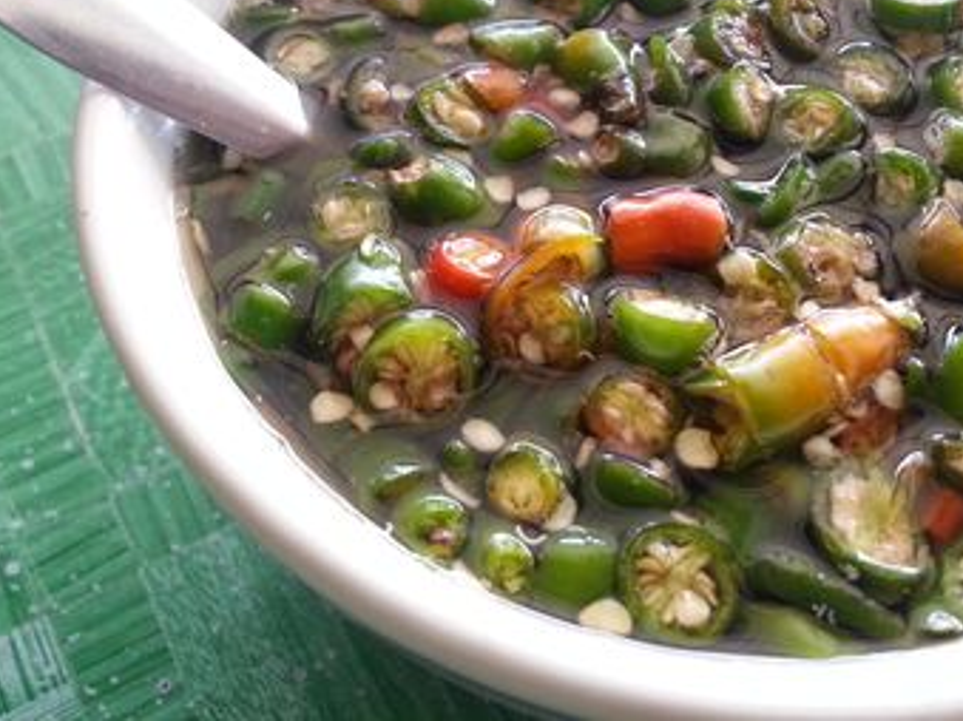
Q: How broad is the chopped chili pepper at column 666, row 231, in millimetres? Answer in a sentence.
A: A grasp on the chopped chili pepper at column 666, row 231 requires a jaw opening of about 9 mm.
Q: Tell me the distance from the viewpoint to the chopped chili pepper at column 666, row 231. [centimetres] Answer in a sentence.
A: The chopped chili pepper at column 666, row 231 has a depth from the camera of 23.8 cm.
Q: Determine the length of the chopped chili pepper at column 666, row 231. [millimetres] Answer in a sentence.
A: In real life, the chopped chili pepper at column 666, row 231 is about 13 mm long.
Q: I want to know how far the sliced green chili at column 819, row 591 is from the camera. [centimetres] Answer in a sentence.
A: From the viewpoint of this photo, the sliced green chili at column 819, row 591 is 21.4 cm away.
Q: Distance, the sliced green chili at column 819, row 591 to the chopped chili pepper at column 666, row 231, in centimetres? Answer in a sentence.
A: Measured point to point, the sliced green chili at column 819, row 591 and the chopped chili pepper at column 666, row 231 are 4.5 cm apart.
